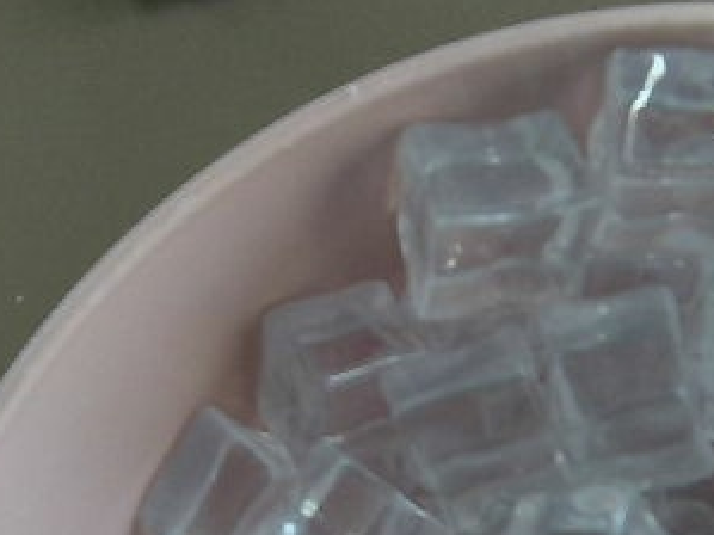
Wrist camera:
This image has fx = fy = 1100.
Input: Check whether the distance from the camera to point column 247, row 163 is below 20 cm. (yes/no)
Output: Yes
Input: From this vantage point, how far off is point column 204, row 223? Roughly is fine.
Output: Approx. 15 cm
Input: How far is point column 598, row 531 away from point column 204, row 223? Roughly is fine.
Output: Approx. 7 cm
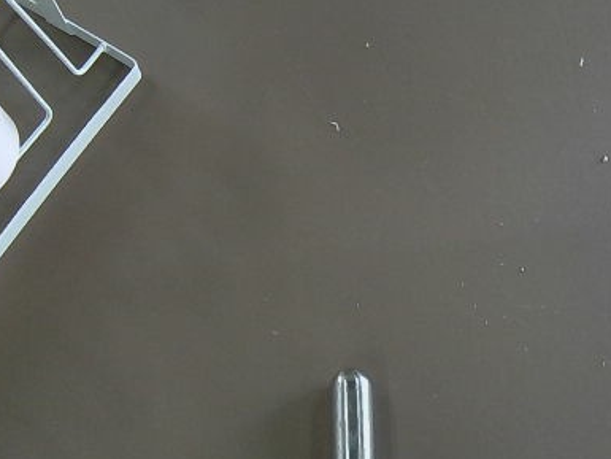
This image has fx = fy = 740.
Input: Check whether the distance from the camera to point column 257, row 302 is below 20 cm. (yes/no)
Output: No
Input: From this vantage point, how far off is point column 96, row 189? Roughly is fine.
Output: Approx. 46 cm
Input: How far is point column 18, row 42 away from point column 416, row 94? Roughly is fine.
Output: Approx. 26 cm
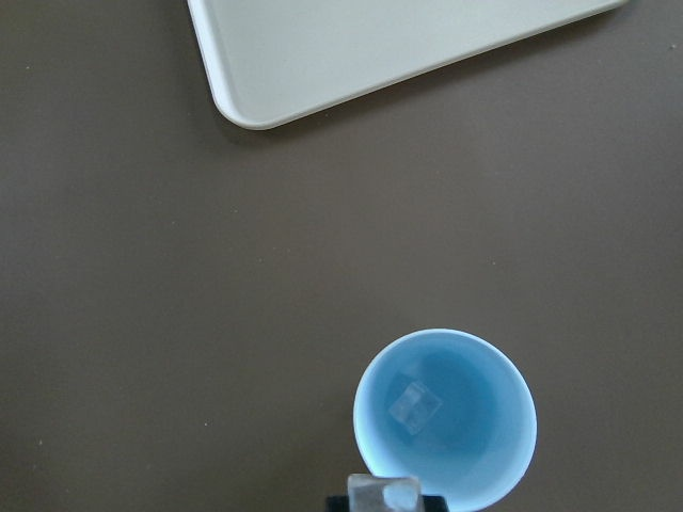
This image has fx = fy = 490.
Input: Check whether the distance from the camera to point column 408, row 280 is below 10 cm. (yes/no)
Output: No
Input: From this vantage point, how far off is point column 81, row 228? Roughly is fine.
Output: Approx. 35 cm
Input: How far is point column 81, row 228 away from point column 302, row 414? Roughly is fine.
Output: Approx. 20 cm
